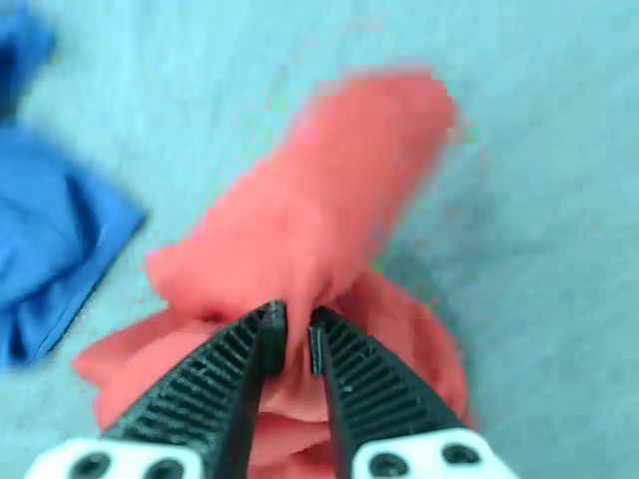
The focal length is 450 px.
<question>i need the depth for pixel <81, 449>
(A) 7 centimetres (B) 5 centimetres</question>
<answer>(A)</answer>
<question>What's the camera depth reading for pixel <549, 122>?
(A) 103 centimetres (B) 53 centimetres (C) 27 centimetres</question>
<answer>(C)</answer>
<question>In this picture, how far from the camera is pixel <211, 53>?
(A) 61 centimetres (B) 89 centimetres (C) 42 centimetres (D) 29 centimetres</question>
<answer>(D)</answer>
<question>Guess how far pixel <443, 440> is from the lens.
(A) 8 centimetres (B) 16 centimetres</question>
<answer>(A)</answer>
<question>Estimate the real-world distance between pixel <190, 123> and pixel <211, 53>.
(A) 5 centimetres (B) 3 centimetres (C) 7 centimetres</question>
<answer>(A)</answer>
